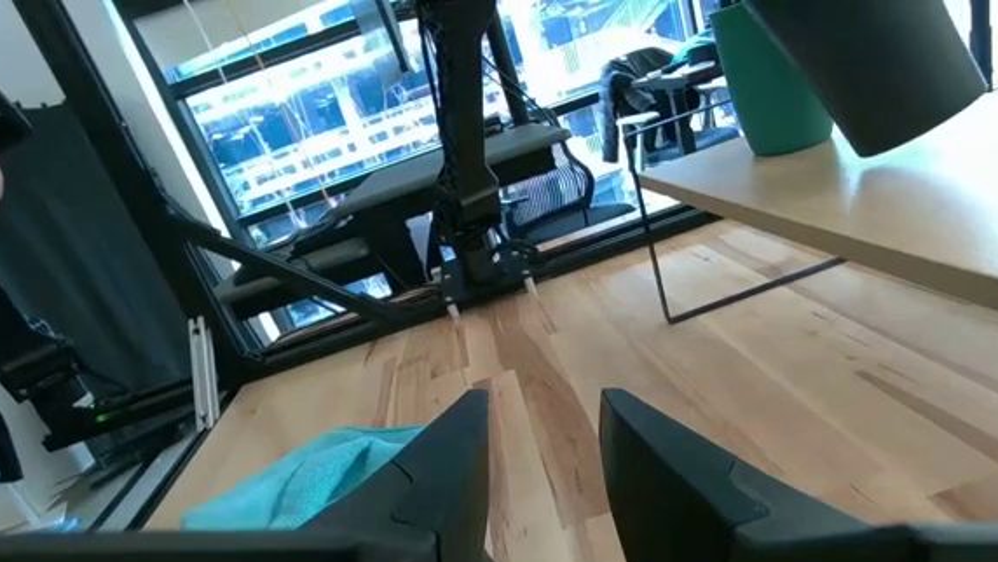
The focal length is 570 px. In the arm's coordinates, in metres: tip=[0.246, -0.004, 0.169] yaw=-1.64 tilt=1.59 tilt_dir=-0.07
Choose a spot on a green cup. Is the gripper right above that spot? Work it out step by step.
Green cup: at (784, 116)
Where the gripper would land: below the image
Gap right in the image ≈ 0.190 m
Gap up in the image ≈ 0.310 m
Image right, in the arm's axes = (cos(yaw), sin(yaw)) = (cos(-1.64), sin(-1.64)) = (-0.069, -0.998)
Image up, in the arm's axes = (-sin(yaw), cos(yaw)) = (0.998, -0.069)
Move = gap right × image right + gap up × image up = 0.190 × (-0.069, -0.998) + 0.310 × (0.998, -0.069) = (0.296, -0.211) m
Target = tip + move = (0.246, -0.004) + (0.296, -0.211) = (0.542, -0.215) m
Length of the move = √(0.296² + (-0.211)²) = 0.364 m
Lined up (within 0.02 m)? 0.364 ≥ 0.02, so no
